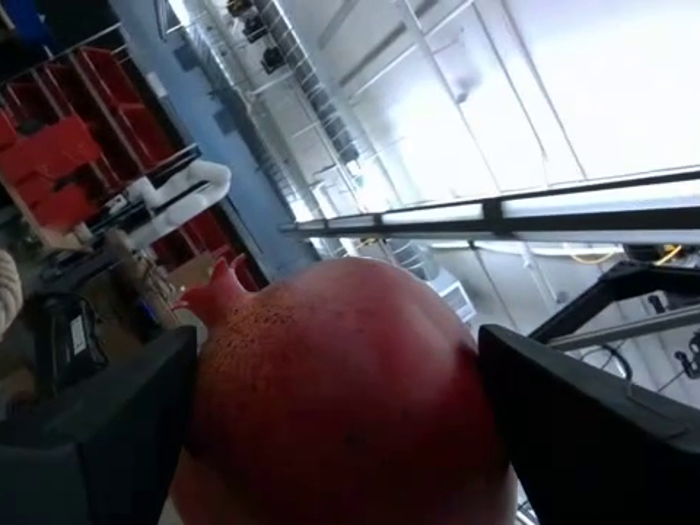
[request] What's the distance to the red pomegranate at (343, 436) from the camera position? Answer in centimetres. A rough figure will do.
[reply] Looks like 8 cm.
